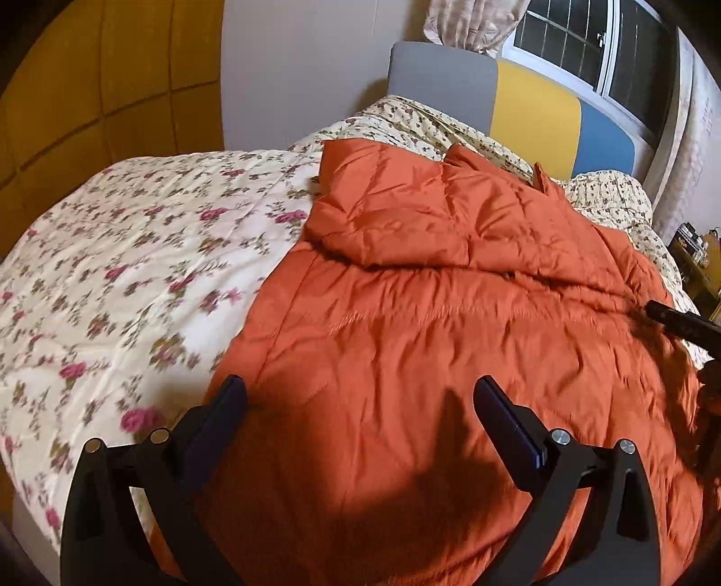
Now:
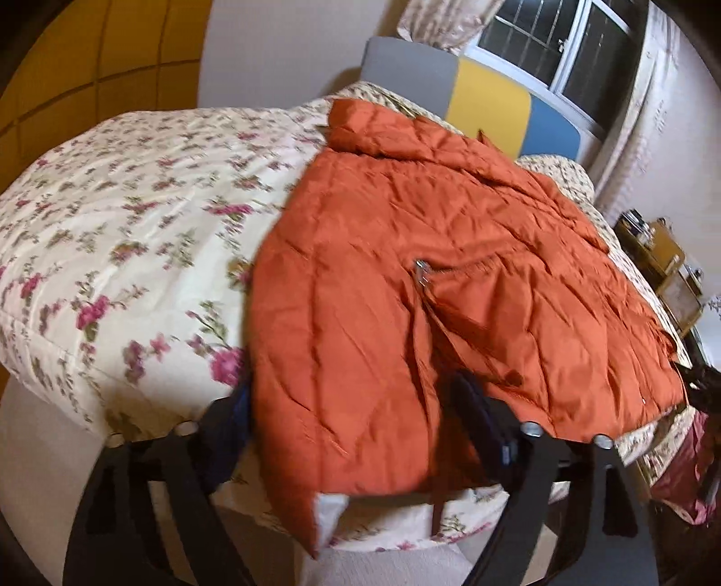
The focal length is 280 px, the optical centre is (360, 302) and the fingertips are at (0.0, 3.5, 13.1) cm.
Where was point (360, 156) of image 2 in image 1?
[345, 268]
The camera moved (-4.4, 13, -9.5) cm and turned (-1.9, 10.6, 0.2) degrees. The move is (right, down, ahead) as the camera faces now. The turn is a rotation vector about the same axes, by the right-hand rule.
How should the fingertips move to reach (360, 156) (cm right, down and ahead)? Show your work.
In image 1: (345, 268)
Lens distortion: too large to triangulate
Estimated depth ~ 26.7 cm
Right of the camera ~ 0.0 cm
Down from the camera ~ -15.5 cm
Offset = (right, down, depth) - fingertips = (0.0, -15.5, 26.7) - (0.0, 3.5, 13.1) = (0.0, -19.0, 13.6) cm
Between the fingers? no
